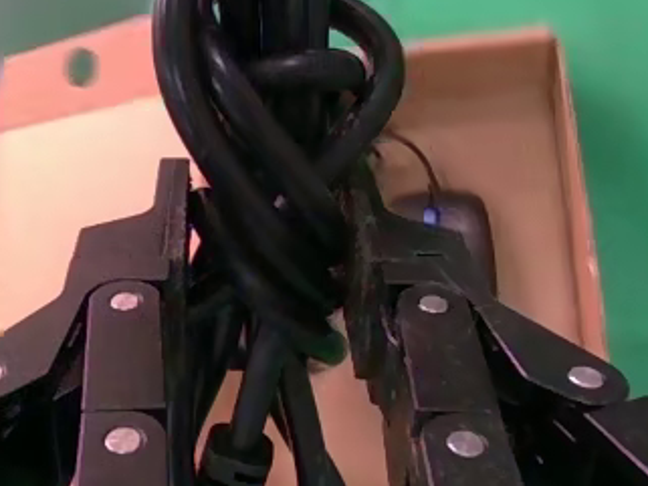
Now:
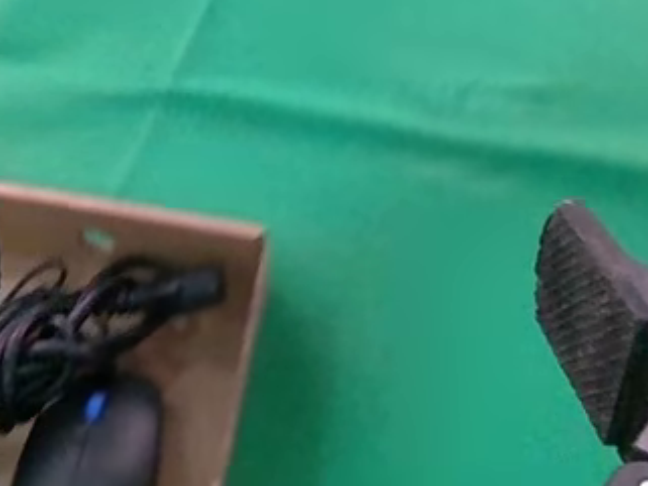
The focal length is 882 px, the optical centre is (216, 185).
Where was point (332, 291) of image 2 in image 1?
[623, 66]
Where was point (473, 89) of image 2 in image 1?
out of view
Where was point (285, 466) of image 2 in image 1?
[633, 231]
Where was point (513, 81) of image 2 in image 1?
out of view
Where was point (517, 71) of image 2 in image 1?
out of view
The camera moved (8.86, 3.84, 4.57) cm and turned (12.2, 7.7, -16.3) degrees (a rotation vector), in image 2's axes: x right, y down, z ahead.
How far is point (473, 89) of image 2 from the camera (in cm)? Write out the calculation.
Match in image 1: out of view, so can't triangulate
Depth by eye: about 51.3 cm
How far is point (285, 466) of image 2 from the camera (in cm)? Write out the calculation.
Match in image 1: (633, 231)
Lens distortion: small
Corrected for the turn = (633, 231) rotated by (-12.2, -7.7, 16.3) degrees = (457, 515)
Shift in x = 457 - 285 = 172 px
Pixels from centre = 457 - 216 = 241 px
Depth = (focal length * move right - pixels from centre * move ahead) / shift = (882 * 8.86 - 241 * 4.57) / 172 = (7814.52 - 1101.37) / 172 = 6713.15 / 172 = 39.0 cm
